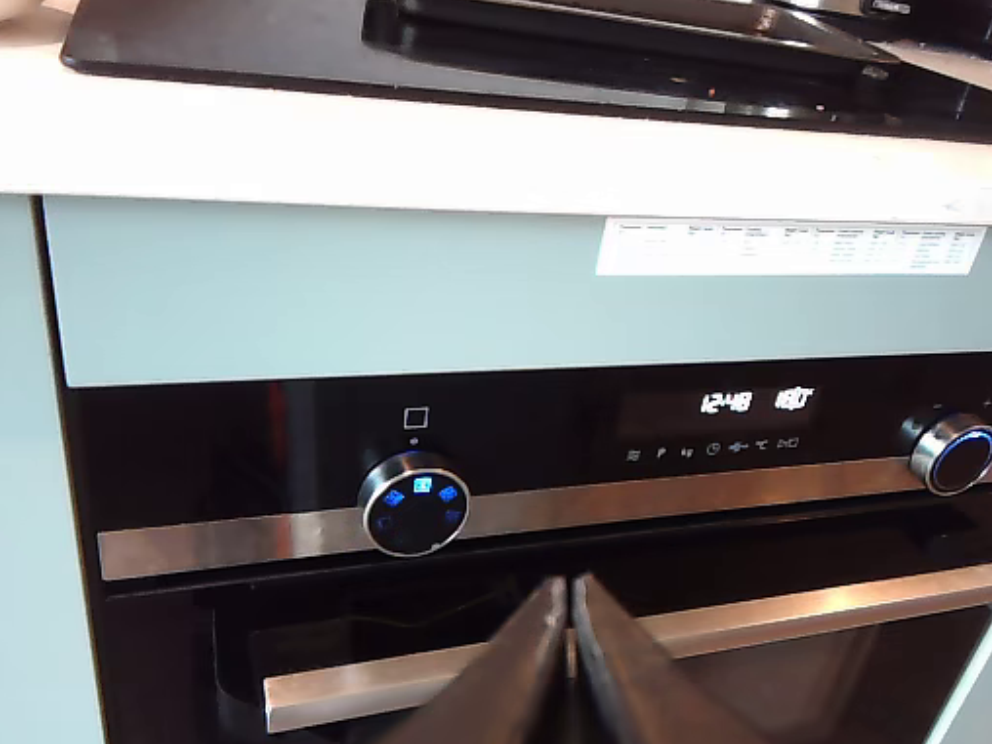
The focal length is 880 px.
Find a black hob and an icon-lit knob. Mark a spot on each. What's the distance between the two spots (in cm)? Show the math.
Black hob: pixel (178, 6), depth: about 39.3 cm
Icon-lit knob: pixel (413, 498), depth: about 36.6 cm
Offset in the image plane: about 24.1 cm
Depth offset = 39.3 - 36.6 = 2.7 cm
Distance = sqrt(offset in the image plane^2 + depth offset^2) = sqrt(24.1^2 + 2.7^2) = 24.3 cm
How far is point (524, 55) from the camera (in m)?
0.420
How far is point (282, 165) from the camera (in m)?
0.271
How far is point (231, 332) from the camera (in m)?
0.307
